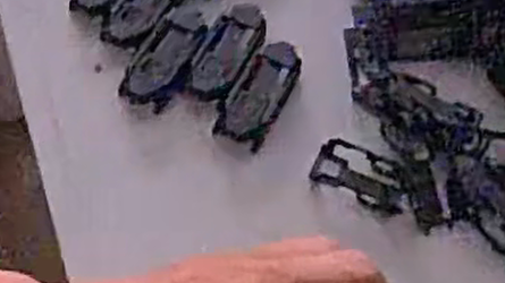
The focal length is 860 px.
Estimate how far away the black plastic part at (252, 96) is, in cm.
37.5
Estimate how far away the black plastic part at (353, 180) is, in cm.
36.3
